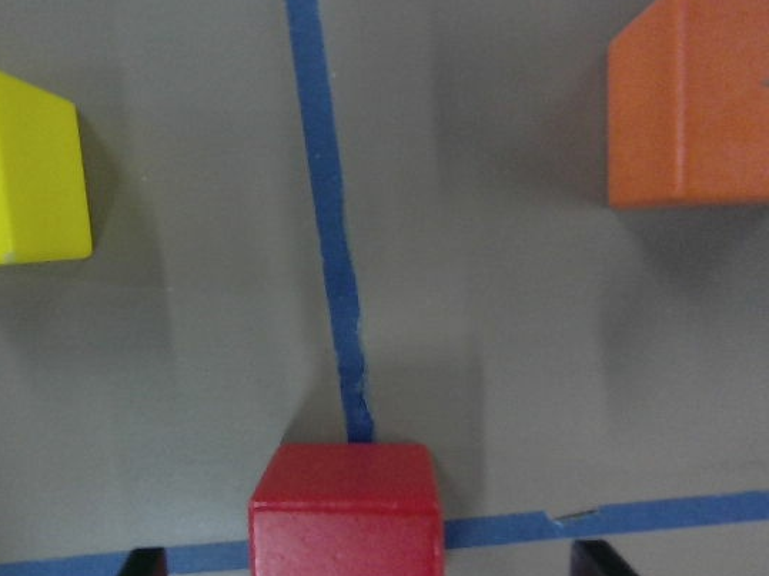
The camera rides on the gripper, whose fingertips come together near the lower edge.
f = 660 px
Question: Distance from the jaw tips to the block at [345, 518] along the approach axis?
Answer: ~0.7 centimeters

